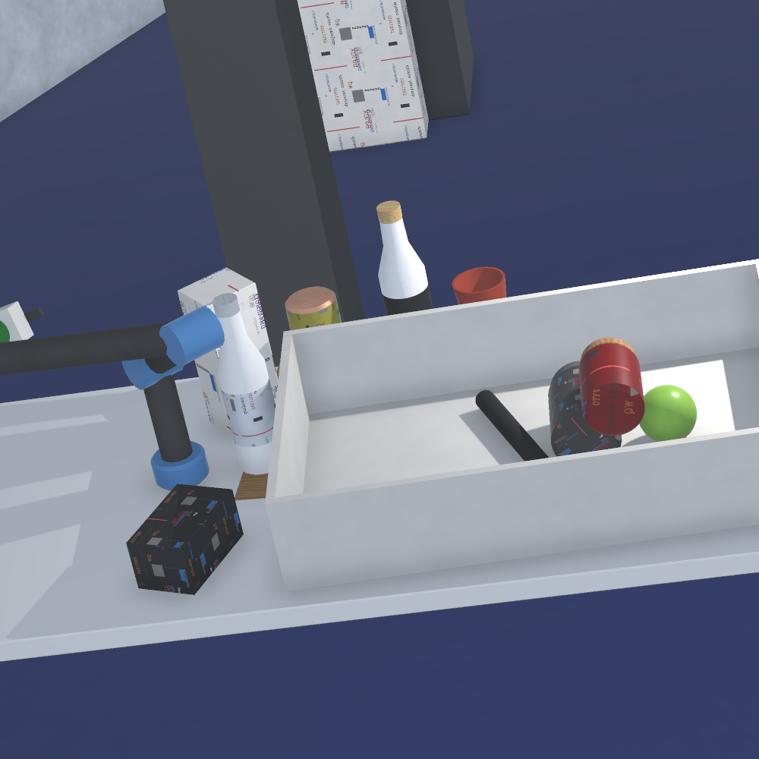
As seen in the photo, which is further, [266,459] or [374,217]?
[374,217]

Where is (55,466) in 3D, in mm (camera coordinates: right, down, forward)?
(-411, 110, 3447)

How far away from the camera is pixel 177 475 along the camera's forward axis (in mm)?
3324

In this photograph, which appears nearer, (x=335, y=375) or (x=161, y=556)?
(x=161, y=556)

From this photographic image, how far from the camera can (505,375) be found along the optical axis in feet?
11.149

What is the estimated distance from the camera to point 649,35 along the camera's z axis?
20.917ft

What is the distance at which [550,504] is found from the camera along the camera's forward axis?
303.2 cm

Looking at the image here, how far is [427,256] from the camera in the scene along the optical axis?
5605mm

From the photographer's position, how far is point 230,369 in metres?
3.266

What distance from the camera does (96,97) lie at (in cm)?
667.0

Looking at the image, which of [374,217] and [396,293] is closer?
[396,293]

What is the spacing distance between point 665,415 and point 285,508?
1.544 feet

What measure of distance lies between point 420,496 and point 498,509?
0.290 ft

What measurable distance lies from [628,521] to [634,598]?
1396 millimetres

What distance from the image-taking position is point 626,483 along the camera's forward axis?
3.016 m

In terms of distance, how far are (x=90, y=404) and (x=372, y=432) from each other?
426 millimetres

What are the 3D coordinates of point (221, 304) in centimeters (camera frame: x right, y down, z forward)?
(-18.9, -8.9, 323.5)

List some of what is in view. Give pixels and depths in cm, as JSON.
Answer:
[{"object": "bottle", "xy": [244, 388], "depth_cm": 327.3}]
